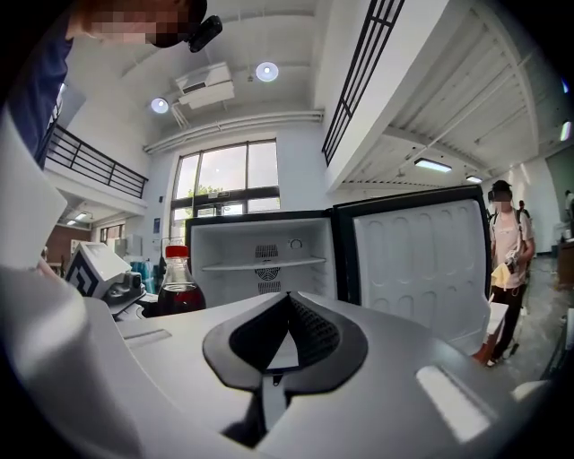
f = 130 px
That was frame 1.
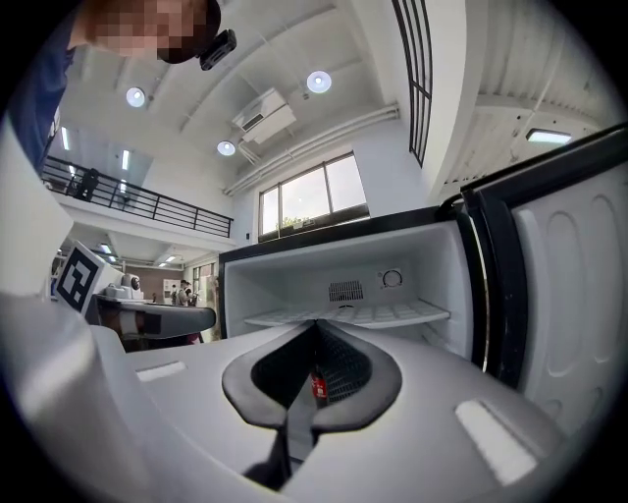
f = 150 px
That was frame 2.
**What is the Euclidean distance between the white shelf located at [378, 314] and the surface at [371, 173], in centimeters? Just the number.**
349.8

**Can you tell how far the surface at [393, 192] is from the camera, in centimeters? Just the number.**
272.0

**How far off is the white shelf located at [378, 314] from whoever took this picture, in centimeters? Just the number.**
23.9

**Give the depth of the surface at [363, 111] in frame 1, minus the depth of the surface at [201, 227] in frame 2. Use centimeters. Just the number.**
-254.9

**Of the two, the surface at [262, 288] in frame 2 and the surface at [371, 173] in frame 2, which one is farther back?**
surface at [371, 173] in frame 2

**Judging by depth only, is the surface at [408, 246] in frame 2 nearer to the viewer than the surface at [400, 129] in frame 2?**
Yes

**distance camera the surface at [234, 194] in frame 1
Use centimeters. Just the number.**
355.7

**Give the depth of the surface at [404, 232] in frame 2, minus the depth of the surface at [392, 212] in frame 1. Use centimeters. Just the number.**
-9.9

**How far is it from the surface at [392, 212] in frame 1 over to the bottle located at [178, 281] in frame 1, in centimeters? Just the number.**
39.2

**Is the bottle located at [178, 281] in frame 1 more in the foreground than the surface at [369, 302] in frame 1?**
Yes

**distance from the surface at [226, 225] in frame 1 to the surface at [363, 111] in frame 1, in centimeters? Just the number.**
209.1

